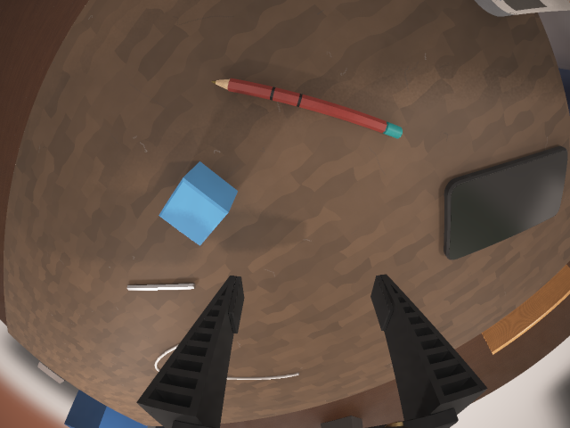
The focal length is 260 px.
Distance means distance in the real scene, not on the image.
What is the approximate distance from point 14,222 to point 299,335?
34.8cm

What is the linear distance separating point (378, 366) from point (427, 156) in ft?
0.86

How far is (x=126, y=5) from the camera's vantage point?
0.10 meters

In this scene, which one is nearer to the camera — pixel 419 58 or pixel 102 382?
pixel 419 58

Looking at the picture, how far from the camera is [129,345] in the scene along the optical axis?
10.71 inches

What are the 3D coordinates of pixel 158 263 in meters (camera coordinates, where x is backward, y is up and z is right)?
(-0.197, -0.041, -0.105)

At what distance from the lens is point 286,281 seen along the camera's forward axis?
0.20 meters

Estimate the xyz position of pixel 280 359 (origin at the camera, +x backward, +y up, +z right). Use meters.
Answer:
(-0.261, -0.163, -0.004)

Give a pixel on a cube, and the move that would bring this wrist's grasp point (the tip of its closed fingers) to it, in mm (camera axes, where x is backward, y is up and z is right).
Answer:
(199, 203), offset (-7, 43, -58)

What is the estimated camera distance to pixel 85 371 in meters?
0.36

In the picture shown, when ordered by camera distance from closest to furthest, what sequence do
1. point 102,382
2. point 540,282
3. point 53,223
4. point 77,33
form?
1. point 77,33
2. point 53,223
3. point 540,282
4. point 102,382

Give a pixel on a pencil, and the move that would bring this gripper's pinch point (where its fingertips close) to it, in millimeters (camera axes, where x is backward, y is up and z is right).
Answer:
(310,104), offset (-4, 96, 1)

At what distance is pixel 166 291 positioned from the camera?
212 millimetres

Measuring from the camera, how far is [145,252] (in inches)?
7.55

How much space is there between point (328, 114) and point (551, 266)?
1.112 feet

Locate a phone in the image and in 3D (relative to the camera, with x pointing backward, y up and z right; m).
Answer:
(502,201), at (-0.152, 0.010, 0.168)

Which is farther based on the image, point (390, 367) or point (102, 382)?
point (102, 382)

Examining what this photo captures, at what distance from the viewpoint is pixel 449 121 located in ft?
0.45

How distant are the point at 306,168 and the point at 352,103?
0.05m

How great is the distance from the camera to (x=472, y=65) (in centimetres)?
11.7
